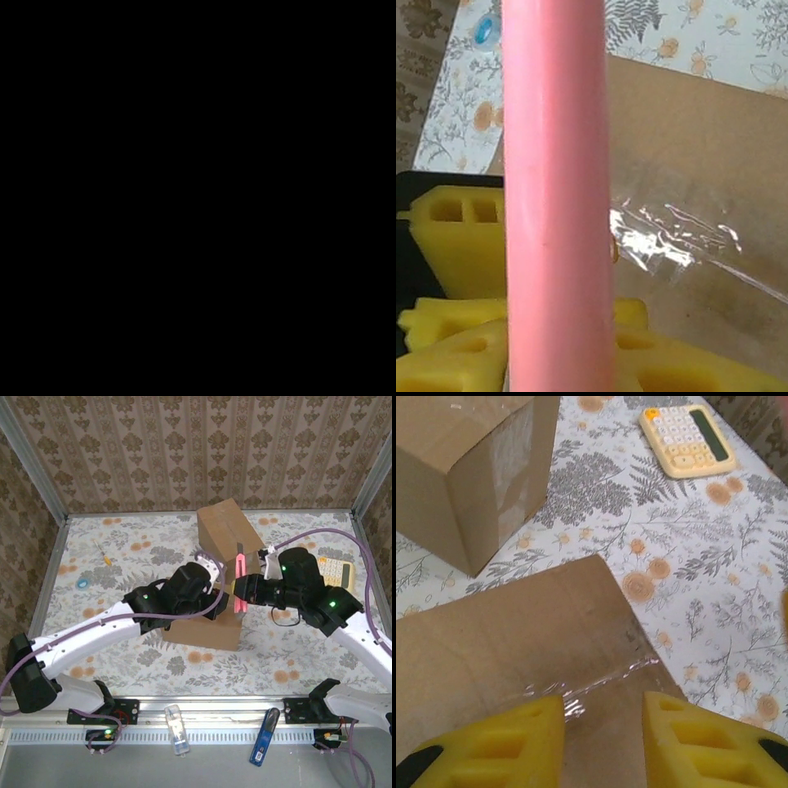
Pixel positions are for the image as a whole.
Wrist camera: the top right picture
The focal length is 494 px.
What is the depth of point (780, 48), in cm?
36.5
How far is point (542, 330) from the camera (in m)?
0.058
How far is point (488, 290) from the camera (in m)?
0.159
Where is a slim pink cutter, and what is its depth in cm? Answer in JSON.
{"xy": [552, 105], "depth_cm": 6.0}
